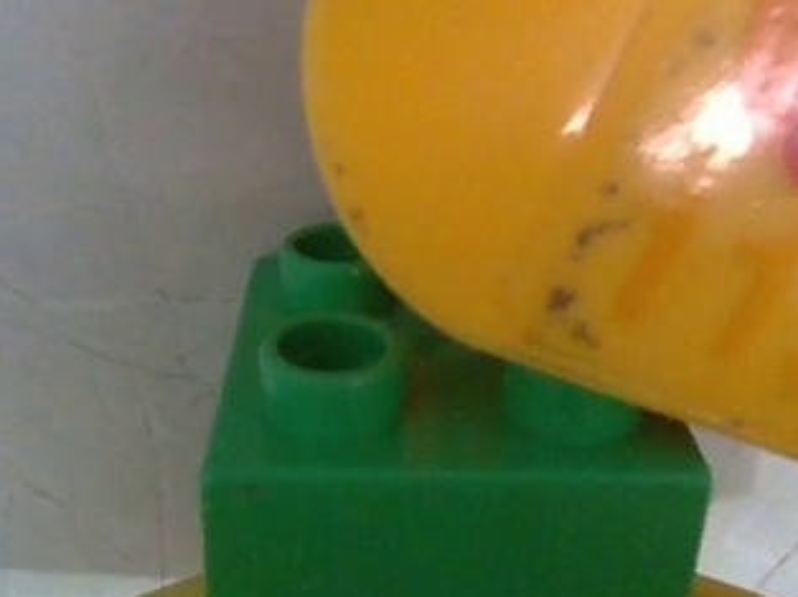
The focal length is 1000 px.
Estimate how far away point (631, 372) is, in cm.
6.2
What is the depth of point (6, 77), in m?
0.08
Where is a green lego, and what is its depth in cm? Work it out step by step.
Location: (453, 537)
Edges: (204, 538), (697, 538)
Span in the image = 697 - 204 = 493 px
Actual span: about 3.0 cm
Distance from the camera = focal length * actual span / span in the image = 1000 * 3.0 / 493 = 6.1 cm
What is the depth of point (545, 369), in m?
0.06
